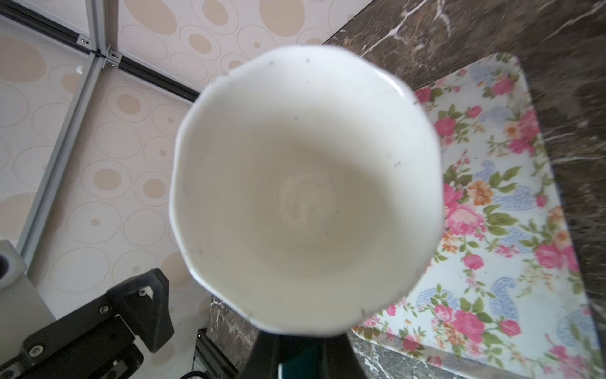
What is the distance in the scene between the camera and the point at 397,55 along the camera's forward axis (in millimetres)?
339

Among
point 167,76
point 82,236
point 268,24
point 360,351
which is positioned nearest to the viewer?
point 360,351

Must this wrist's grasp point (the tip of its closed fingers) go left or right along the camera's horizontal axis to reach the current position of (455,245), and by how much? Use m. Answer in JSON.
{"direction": "right", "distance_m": 0.164}

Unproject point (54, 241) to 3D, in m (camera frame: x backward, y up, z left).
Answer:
(-0.511, -0.123, 0.602)

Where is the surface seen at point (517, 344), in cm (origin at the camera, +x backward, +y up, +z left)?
(-18.1, -12.6, -18.4)

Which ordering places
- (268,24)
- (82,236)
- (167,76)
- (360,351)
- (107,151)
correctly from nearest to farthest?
(360,351)
(268,24)
(82,236)
(107,151)
(167,76)

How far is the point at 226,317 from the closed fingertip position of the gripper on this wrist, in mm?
597

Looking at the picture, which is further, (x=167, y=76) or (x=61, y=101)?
(x=167, y=76)

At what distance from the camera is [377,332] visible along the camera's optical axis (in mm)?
268

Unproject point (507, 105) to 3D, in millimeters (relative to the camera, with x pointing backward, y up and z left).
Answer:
(-220, 80, -212)

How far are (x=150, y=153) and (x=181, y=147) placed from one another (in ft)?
2.462

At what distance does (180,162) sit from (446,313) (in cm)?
27.7

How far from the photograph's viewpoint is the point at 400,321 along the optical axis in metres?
0.253

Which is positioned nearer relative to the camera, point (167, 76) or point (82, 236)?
point (82, 236)

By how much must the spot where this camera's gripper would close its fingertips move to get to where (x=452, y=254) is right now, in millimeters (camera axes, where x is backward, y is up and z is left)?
(-133, -17, -161)

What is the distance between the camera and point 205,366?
593mm

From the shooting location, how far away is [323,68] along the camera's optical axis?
6.7 centimetres

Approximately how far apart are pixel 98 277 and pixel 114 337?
1.750 ft

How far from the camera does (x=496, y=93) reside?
229 millimetres

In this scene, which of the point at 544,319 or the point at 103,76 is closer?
the point at 544,319

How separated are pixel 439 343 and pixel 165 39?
0.815 metres

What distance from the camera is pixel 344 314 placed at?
6.3 centimetres

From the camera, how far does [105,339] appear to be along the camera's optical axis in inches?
7.06

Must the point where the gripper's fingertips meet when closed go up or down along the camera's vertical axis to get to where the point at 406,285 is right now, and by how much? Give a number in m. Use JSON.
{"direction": "up", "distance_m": 0.023}

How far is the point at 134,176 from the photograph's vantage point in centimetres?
62.9

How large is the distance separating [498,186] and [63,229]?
2.802ft

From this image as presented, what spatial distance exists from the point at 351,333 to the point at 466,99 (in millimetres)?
320
